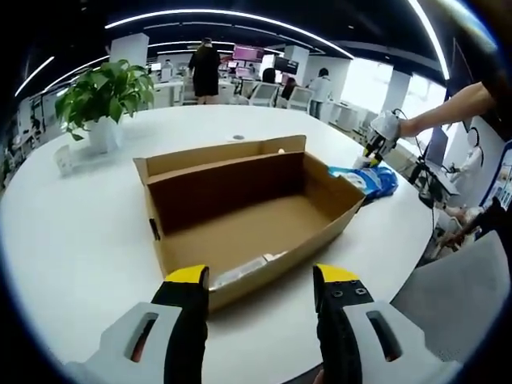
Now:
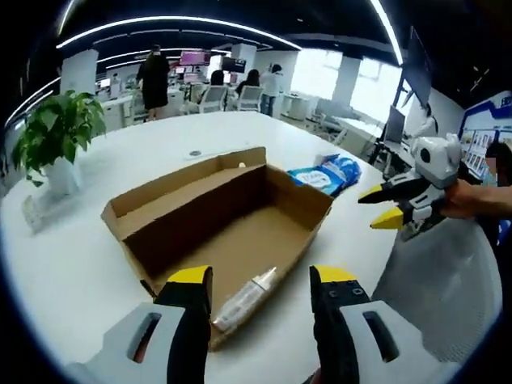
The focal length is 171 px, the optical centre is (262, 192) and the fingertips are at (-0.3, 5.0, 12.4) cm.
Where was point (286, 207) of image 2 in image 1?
[316, 198]
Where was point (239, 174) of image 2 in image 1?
[276, 154]
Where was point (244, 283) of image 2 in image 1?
[254, 258]
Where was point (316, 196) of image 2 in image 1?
[348, 189]
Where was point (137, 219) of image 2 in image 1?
[167, 174]
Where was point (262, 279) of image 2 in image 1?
[273, 258]
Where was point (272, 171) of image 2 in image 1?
[309, 159]
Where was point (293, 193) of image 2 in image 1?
[325, 184]
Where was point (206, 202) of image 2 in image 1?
[238, 172]
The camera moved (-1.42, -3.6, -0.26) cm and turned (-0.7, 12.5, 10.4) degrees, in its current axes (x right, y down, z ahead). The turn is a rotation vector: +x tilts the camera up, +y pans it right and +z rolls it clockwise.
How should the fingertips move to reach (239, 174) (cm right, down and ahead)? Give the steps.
In image 1: (276, 154)
Lens distortion: small
Without the rotation = (276, 154) rotated by (0.7, -12.5, -10.4) degrees = (231, 153)
Parallax in y = 153 - 174 = -21 px
Pixels from centre = 153 - 192 = -39 px
Depth = (focal length * move down - pixels from centre * move ahead) / parallax = (171 * (-3.6) - (-39) * (-0.26)) / (-21) = (-615.6 - 10.14) / (-21) = -625.74 / (-21) = 29.8 cm
Right of the camera ≈ -4.2 cm
Down from the camera ≈ -3.2 cm
Offset = (right, down, depth) - fingertips = (-4.2, -3.2, 29.8) - (-0.3, 5.0, 12.4) = (-3.9, -8.2, 17.4) cm
Between the fingers? no
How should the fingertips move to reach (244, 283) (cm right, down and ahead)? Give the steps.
In image 1: (254, 258)
Lens distortion: too large to triangulate
Estimated depth ≈ 22.3 cm
Right of the camera ≈ -2.6 cm
Down from the camera ≈ 13.3 cm
Offset = (right, down, depth) - fingertips = (-2.6, 13.3, 22.3) - (-0.3, 5.0, 12.4) = (-2.3, 8.3, 9.9) cm
Between the fingers? no
